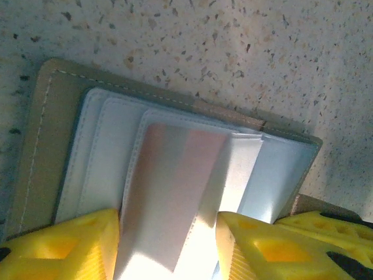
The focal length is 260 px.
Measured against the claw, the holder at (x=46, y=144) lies left.
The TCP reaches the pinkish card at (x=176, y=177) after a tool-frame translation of zero centimetres right, one centimetre up and two centimetres forward.
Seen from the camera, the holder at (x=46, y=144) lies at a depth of eight centimetres.
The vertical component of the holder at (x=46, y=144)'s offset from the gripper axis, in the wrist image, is three centimetres up.
